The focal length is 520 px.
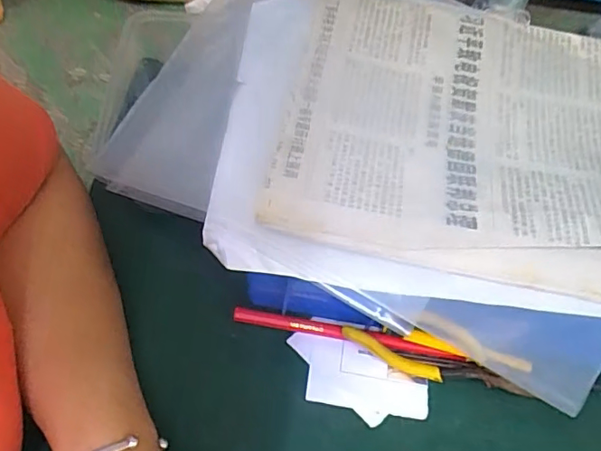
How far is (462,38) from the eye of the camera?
35.4 centimetres

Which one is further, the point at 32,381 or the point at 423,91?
the point at 423,91

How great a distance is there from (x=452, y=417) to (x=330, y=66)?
0.755 feet

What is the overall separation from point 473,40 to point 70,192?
27.3cm

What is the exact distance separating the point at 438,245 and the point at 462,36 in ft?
0.524

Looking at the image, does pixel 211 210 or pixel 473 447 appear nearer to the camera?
pixel 211 210

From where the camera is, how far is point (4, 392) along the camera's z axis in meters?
0.235

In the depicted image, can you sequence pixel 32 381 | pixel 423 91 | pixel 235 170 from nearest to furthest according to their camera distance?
pixel 32 381
pixel 235 170
pixel 423 91

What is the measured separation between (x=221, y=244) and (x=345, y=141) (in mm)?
99

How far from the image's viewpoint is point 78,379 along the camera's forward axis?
0.257m

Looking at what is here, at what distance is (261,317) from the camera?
337 millimetres

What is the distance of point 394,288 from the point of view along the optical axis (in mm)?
261

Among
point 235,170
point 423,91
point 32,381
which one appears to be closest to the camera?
point 32,381

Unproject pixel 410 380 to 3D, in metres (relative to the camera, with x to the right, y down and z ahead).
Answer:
(0.069, 0.098, 0.331)

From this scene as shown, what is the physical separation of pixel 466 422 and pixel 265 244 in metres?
0.170

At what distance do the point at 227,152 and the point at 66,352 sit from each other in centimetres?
14.1

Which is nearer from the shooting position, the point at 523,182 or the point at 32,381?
the point at 32,381

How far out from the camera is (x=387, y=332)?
13.09 inches

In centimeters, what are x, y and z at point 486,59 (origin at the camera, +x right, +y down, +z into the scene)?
(11.7, -10.5, 34.8)

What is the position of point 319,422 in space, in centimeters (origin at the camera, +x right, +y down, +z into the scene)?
(1.1, 12.0, 31.5)

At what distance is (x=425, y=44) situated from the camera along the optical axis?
13.91 inches

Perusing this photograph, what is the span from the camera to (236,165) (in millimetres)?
294

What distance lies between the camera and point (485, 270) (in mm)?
266
